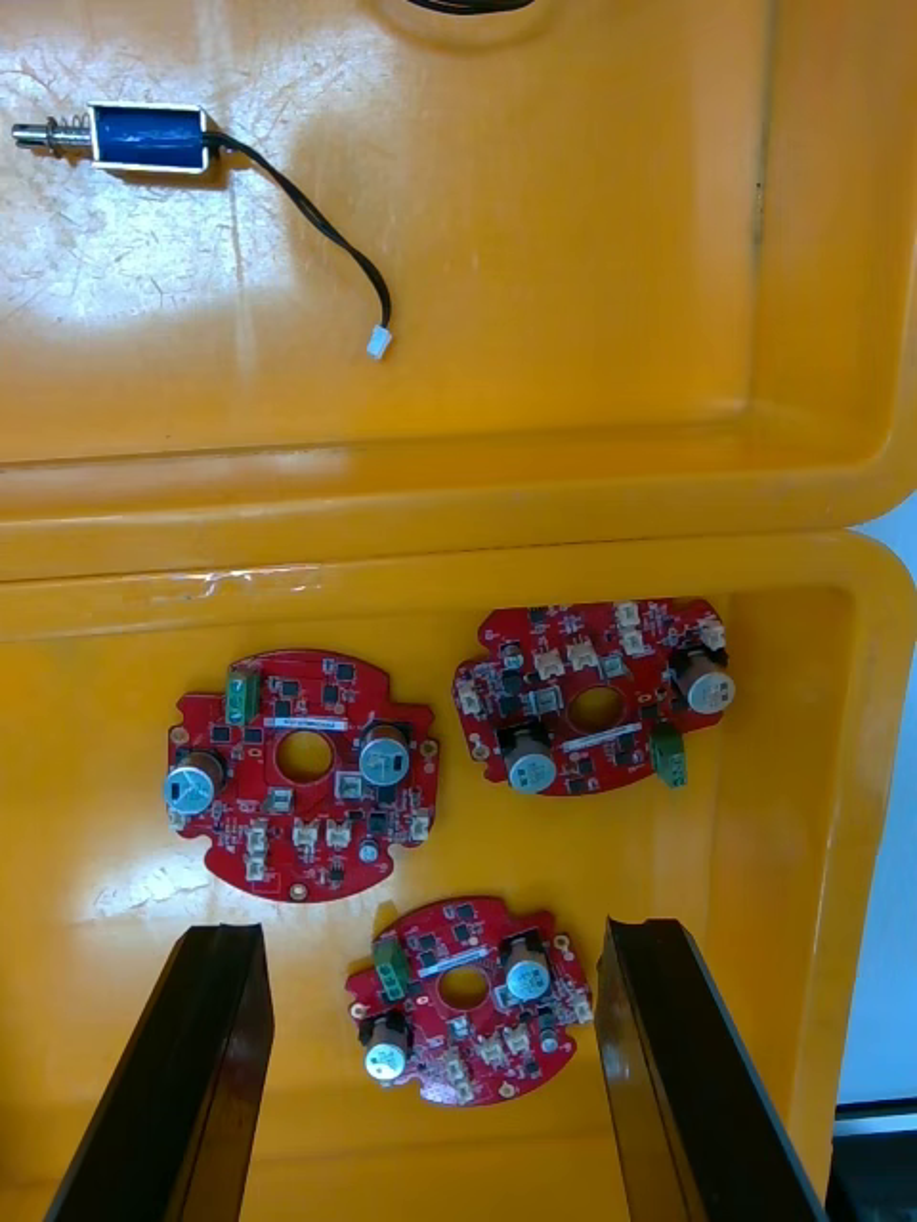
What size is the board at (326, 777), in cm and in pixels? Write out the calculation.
True size ≈ 8.8 cm
Endpoints: (169, 777), (436, 777)
Size in pixels = 436 - 169 = 267 px
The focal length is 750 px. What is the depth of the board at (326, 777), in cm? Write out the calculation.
Depth = focal length × true size / size in pixels = 750 × 8.8 / 267 = 24.7 cm
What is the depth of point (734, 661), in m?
0.253
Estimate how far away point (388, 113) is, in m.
0.205
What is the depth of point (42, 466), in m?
0.226
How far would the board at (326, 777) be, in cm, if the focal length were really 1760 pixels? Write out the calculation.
Depth = focal length × true size / size in pixels = 1760 × 8.8 / 267 = 58.0 cm
